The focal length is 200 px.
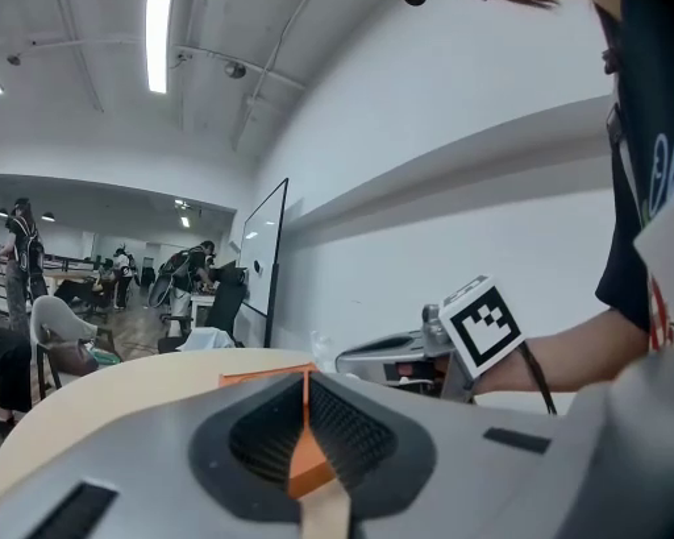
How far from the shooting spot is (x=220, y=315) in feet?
4.682

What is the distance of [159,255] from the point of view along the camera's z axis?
3.562 m

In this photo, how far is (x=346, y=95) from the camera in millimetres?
1017

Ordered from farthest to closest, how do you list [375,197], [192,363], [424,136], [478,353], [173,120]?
[173,120]
[375,197]
[424,136]
[192,363]
[478,353]

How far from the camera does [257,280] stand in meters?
1.326

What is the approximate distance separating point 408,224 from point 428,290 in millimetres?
280

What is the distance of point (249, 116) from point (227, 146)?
861 mm

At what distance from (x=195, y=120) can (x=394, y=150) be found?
304.1 centimetres

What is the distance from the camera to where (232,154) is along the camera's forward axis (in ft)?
8.656

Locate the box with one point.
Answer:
[257, 374]

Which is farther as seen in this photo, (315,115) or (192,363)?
(315,115)

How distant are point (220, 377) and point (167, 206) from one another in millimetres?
5292

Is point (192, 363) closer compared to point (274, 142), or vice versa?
point (192, 363)

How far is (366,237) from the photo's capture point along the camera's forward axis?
3.221 ft

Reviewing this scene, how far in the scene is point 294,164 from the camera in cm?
150.4

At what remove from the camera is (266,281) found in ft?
3.836

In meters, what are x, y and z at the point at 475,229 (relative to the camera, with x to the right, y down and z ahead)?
(0.451, -0.129, 0.590)

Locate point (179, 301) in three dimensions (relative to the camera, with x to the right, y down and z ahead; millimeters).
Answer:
(-1909, 379, 1948)
